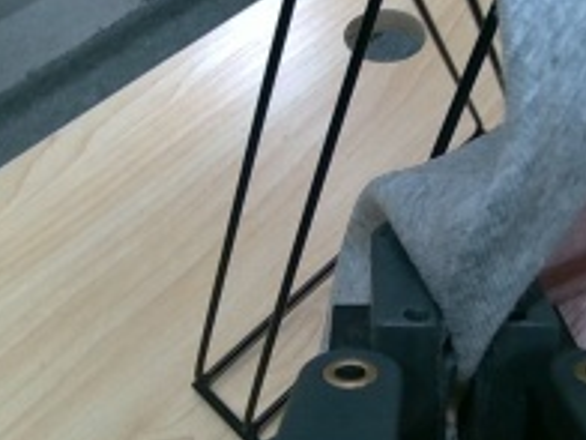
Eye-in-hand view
Input: So how far away from us is the surface at (458, 375) in this picture? I need it in cm.
Output: 8.1
Input: So how far away from us is the surface at (548, 330) in this picture? I need it in cm.
Output: 7.7
Input: So how far away from us is the surface at (130, 181) in this picture? I need it in cm.
Output: 34.5
Input: So how far away from us is the surface at (88, 70) in this picture? I need it in cm.
Output: 131.3
Input: So how far away from us is the surface at (55, 52) in this picture? I need it in cm.
Output: 135.4
Input: So how far away from us is the surface at (88, 19) in this picture? I need it in cm.
Output: 140.4
Input: Could you check if the surface at (539, 64) is closer to the camera than 20cm?
Output: Yes
